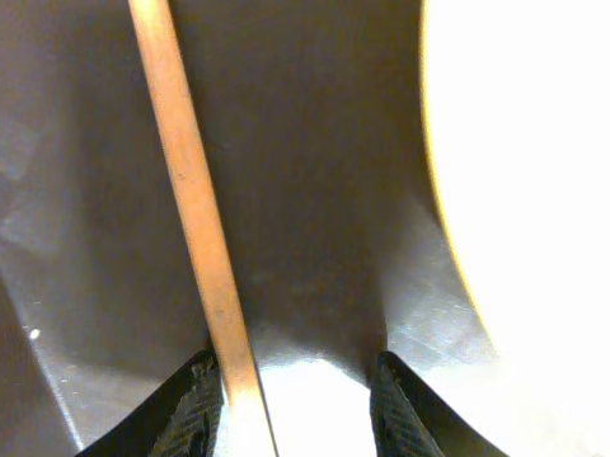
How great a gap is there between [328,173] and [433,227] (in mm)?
25

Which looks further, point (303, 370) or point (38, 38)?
point (303, 370)

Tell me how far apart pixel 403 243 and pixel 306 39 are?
0.04 m

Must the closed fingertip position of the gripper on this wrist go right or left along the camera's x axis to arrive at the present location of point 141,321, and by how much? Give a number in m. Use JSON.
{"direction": "left", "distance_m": 0.032}

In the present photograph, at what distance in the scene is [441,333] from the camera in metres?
0.09

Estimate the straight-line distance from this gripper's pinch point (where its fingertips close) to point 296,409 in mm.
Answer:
9

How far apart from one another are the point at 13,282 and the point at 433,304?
9.1 cm

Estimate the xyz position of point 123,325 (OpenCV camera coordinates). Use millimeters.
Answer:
(-40, 22, 90)

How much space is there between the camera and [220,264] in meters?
0.09

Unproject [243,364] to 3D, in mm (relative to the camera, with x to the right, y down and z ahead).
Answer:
(-14, 30, 90)

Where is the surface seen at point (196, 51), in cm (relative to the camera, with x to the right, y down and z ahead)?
(-2.0, -3.3, 7.6)

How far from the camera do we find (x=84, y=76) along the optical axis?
7.6 centimetres

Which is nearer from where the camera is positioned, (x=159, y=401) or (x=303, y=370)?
(x=159, y=401)

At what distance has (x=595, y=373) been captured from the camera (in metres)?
0.10

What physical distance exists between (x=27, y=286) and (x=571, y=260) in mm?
116

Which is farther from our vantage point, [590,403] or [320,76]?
[590,403]

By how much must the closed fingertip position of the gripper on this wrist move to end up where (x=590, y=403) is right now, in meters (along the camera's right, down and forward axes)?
(0.072, 0.008, 0.004)

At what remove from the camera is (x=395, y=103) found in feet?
0.26

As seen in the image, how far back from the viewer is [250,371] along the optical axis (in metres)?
0.09

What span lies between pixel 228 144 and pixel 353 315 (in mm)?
46

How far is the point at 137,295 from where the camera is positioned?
88 mm

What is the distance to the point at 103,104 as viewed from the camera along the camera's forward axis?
0.08m

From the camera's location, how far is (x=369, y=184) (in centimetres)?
8.4

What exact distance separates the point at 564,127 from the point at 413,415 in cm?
6.1
